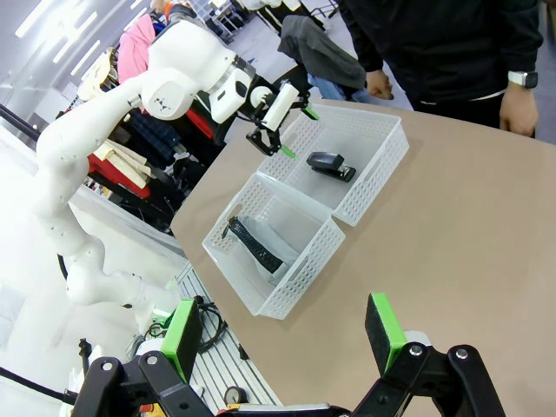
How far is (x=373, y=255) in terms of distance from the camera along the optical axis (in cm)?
50.3

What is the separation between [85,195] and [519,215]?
2148 mm

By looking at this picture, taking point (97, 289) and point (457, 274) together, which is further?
point (97, 289)

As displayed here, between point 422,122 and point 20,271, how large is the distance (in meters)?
2.026

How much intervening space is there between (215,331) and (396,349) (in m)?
0.847

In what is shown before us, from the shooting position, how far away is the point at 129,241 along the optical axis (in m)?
1.950

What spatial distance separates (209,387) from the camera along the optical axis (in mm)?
761

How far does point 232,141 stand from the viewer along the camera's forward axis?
109.9 centimetres

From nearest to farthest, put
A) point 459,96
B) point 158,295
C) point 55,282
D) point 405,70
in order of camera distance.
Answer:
1. point 459,96
2. point 405,70
3. point 158,295
4. point 55,282

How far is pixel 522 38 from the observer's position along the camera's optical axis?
1.182ft

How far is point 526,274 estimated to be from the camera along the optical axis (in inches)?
12.56

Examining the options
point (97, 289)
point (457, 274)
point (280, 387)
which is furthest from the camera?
point (97, 289)

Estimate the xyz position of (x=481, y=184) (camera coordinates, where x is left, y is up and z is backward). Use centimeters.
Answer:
(-32.1, 4.7, -42.6)

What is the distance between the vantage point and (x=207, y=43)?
0.446 metres

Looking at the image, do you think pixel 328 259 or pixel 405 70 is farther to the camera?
pixel 405 70

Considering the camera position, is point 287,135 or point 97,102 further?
point 287,135

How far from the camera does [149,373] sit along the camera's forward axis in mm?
83

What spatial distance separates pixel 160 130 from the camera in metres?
2.009

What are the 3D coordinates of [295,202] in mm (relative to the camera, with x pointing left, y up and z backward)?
(-37, 25, -668)

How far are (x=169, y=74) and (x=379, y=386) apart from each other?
51.4 cm

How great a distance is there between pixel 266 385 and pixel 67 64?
456.6cm

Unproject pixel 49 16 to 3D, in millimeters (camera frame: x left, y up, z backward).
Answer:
(3057, 2646, -2761)

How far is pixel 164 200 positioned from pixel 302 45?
5.480 feet
